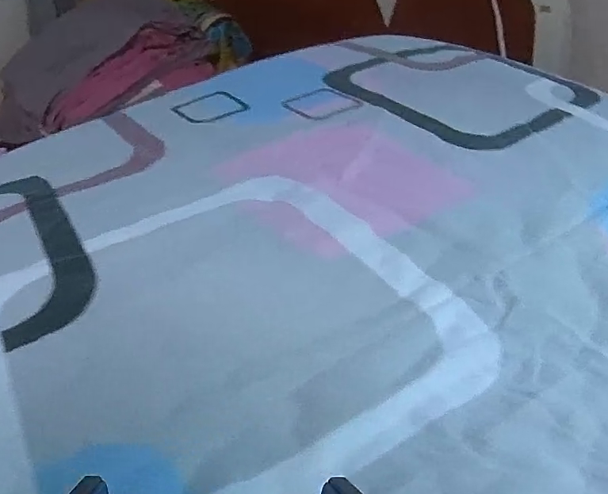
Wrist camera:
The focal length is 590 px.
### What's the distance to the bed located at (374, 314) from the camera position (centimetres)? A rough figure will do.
around 31 centimetres

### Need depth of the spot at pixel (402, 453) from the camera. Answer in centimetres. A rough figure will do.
around 23 centimetres

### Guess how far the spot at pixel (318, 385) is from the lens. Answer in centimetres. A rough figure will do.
around 27 centimetres

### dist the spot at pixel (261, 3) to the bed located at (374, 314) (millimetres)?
around 1318 millimetres

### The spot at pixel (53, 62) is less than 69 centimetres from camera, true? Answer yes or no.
no

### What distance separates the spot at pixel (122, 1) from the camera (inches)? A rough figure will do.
around 57 inches

